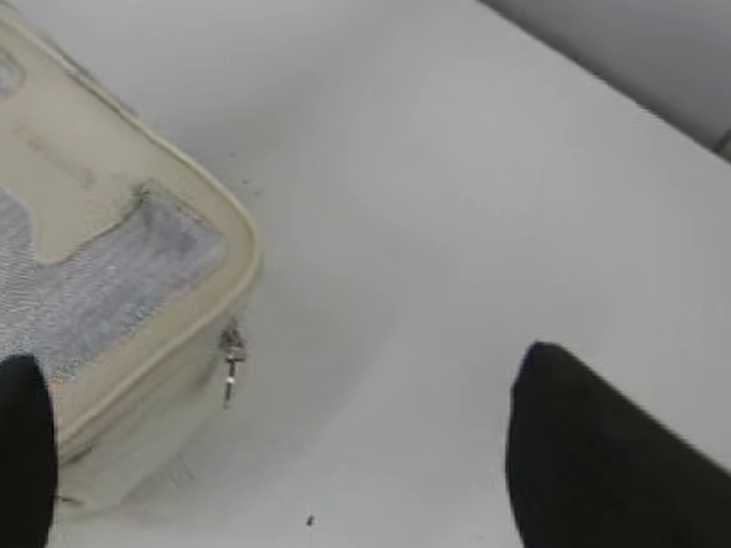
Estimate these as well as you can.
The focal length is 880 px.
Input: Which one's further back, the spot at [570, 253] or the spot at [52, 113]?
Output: spot at [570, 253]
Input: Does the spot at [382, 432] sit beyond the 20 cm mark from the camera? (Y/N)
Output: Y
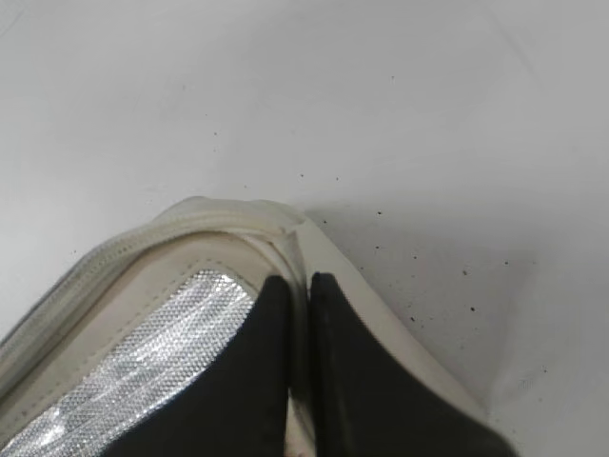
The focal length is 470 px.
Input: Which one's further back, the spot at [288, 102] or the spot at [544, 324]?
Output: spot at [288, 102]
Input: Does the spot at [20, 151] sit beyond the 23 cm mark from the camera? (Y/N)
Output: Y
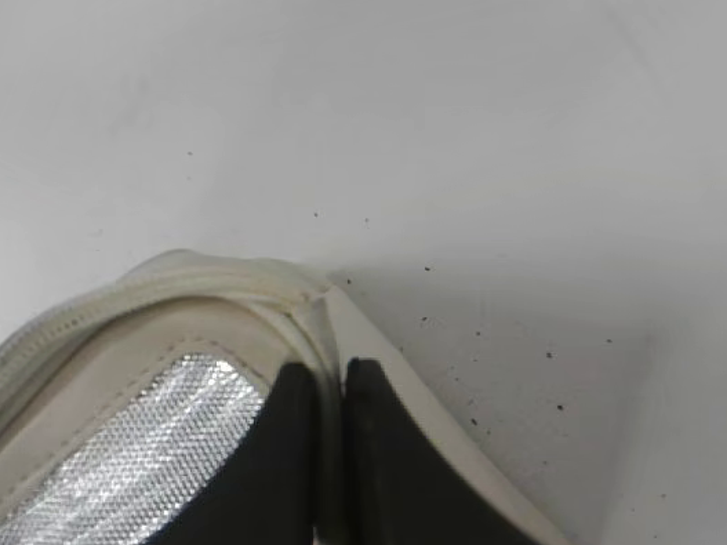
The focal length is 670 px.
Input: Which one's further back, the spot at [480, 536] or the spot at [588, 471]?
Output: spot at [588, 471]
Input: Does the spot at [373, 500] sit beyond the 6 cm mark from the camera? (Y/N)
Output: Y
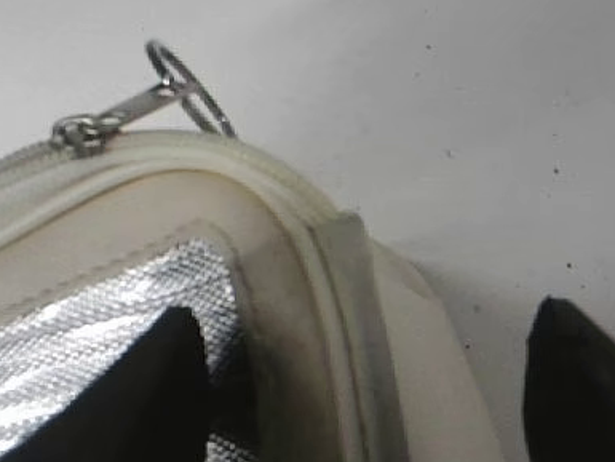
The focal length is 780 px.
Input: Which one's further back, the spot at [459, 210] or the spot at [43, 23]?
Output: spot at [43, 23]
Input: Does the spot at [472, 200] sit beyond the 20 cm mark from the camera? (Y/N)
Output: Y
